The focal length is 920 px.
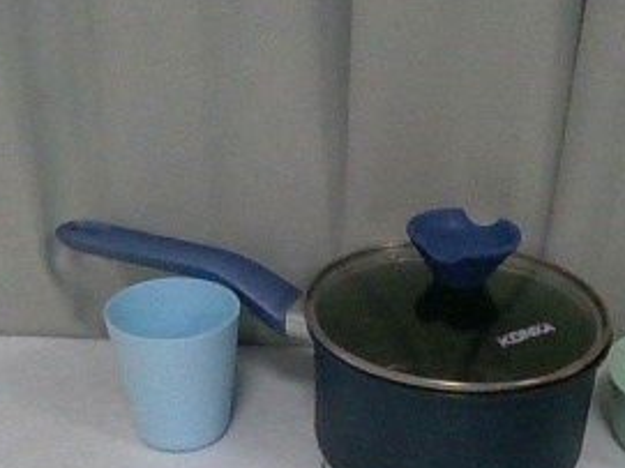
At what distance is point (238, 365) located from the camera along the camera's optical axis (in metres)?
0.636

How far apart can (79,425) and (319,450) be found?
0.501 ft

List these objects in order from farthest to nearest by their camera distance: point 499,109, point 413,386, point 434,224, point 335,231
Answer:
1. point 335,231
2. point 499,109
3. point 434,224
4. point 413,386

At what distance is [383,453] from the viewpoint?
48.4 cm

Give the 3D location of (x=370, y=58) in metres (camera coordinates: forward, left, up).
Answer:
(0.536, -0.033, 0.097)

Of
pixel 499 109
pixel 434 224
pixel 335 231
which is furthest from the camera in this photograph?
pixel 335 231

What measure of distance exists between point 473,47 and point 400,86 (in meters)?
0.046

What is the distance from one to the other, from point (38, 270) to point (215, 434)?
0.173 m

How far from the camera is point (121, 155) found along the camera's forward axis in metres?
0.572

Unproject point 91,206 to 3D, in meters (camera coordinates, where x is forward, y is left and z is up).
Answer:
(0.600, 0.141, 0.017)

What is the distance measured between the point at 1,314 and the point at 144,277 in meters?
0.115

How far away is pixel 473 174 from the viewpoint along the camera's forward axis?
0.575 meters

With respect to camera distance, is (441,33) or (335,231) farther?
(335,231)

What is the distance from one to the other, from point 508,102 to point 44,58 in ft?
0.893

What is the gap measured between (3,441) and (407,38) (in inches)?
13.30

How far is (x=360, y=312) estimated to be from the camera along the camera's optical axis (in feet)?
1.681

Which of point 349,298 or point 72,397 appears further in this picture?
point 72,397

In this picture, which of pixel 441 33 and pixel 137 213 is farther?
pixel 137 213

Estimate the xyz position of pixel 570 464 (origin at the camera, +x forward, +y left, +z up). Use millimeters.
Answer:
(511, -148, -131)

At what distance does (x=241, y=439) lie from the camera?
0.558 m

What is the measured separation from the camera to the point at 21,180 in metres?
0.584

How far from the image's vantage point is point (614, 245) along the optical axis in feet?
1.931

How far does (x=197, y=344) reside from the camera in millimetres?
503
